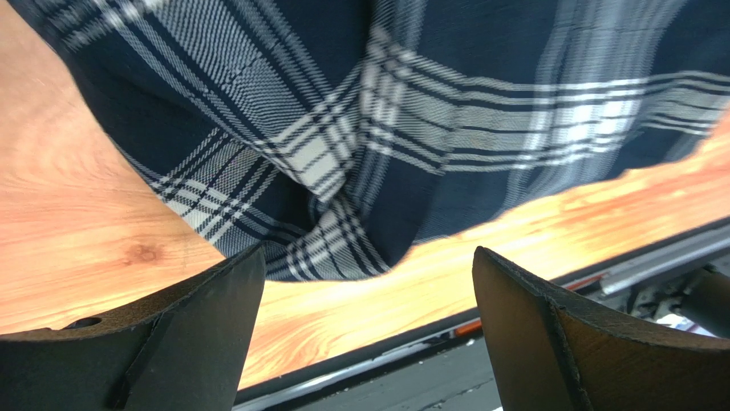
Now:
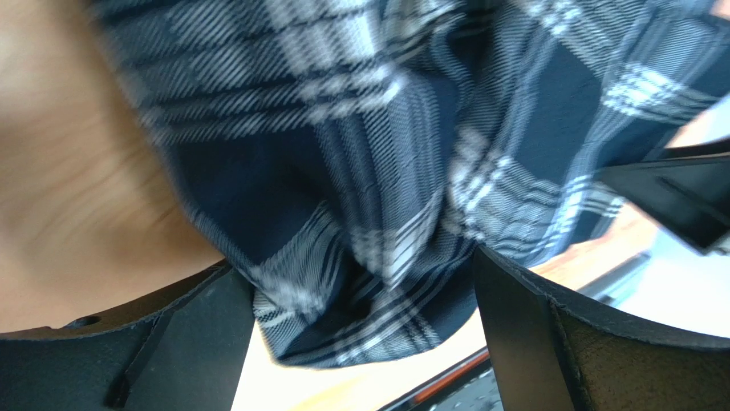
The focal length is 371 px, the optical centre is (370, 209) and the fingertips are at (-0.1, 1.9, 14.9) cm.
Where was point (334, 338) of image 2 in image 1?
[287, 251]
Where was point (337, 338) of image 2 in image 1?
[289, 251]
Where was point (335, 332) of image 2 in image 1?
[287, 245]
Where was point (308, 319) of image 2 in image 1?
[254, 228]
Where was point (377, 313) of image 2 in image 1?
[325, 229]
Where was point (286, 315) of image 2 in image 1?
[227, 225]
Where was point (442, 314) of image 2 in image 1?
[388, 238]
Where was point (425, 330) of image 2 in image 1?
[371, 252]
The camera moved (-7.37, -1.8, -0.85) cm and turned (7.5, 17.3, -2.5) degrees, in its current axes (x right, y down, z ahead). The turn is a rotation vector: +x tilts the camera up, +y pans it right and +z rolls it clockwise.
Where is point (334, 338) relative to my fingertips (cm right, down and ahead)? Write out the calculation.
Same point in image 1: (287, 251)
Lens distortion: small
Without the rotation = (287, 251) rotated by (-7.5, -17.3, 2.5) degrees = (149, 303)
Parallax in x = 149 - 334 = -185 px
Pixels from centre = 149 - 370 = -221 px
Depth = (focal length * move right - pixels from centre * move ahead) / parallax = (371 * (-7.37) - (-221) * (-0.85)) / (-185) = (-2734.27 - 187.85) / (-185) = -2922.12 / (-185) = 15.8 cm
Right of the camera = (x - centre x) * depth / focal length = (334 - 370) * 15.8 / 371 = -1.5 cm
Down from the camera = (y - centre y) * depth / focal length = (338 - 209) * 15.8 / 371 = 5.5 cm
From the fingertips = (right, down, depth) - fingertips = (-1.5, 5.5, 15.8) - (-0.1, 1.9, 14.9) = (-1.4, 3.6, 0.9) cm
Would the fingertips close on that exact spot? no
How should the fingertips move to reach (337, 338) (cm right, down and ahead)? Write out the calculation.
Same point in image 1: (289, 251)
Lens distortion: small
Without the rotation = (289, 251) rotated by (-7.5, -17.3, 2.5) degrees = (152, 303)
Parallax in x = 152 - 337 = -185 px
Pixels from centre = 152 - 370 = -218 px
Depth = (focal length * move right - pixels from centre * move ahead) / parallax = (371 * (-7.37) - (-218) * (-0.85)) / (-185) = (-2734.27 - 185.3) / (-185) = -2919.57 / (-185) = 15.8 cm
Right of the camera = (x - centre x) * depth / focal length = (337 - 370) * 15.8 / 371 = -1.4 cm
Down from the camera = (y - centre y) * depth / focal length = (338 - 209) * 15.8 / 371 = 5.5 cm
From the fingertips = (right, down, depth) - fingertips = (-1.4, 5.5, 15.8) - (-0.1, 1.9, 14.9) = (-1.3, 3.6, 0.9) cm
Would the fingertips close on that exact spot? no
